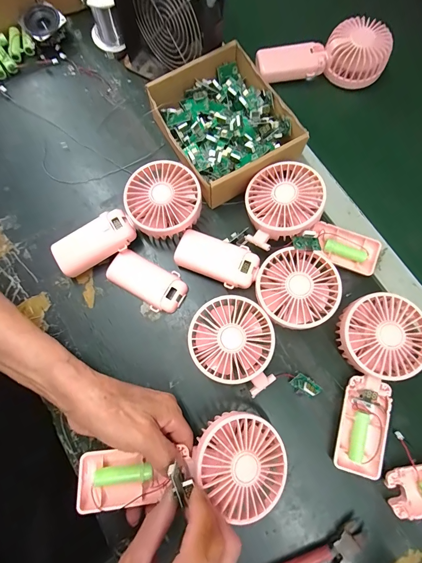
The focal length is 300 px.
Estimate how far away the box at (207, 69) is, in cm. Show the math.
Endpoints: (171, 71), (245, 190)
Real size: about 17.9 cm
Size in pixels = sqrt((245 - 171)^2 + (190 - 71)^2) = 140 px
Depth = focal length * real size / size in pixels = 300 * 17.9 / 140 = 38.4 cm
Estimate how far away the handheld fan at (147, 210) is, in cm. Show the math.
Endpoints: (50, 248), (200, 185)
Real size: about 19.3 cm
Size in pixels = sqrt((200 - 50)^2 + (248 - 185)^2) = 163 px
Depth = focal length * real size / size in pixels = 300 * 19.3 / 163 = 35.5 cm
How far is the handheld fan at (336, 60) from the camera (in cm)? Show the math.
Endpoints: (264, 80), (392, 36)
Real size: about 19.1 cm
Size in pixels = sqrt((392 - 264)^2 + (80 - 36)^2) = 135 px
Depth = focal length * real size / size in pixels = 300 * 19.1 / 135 = 42.4 cm
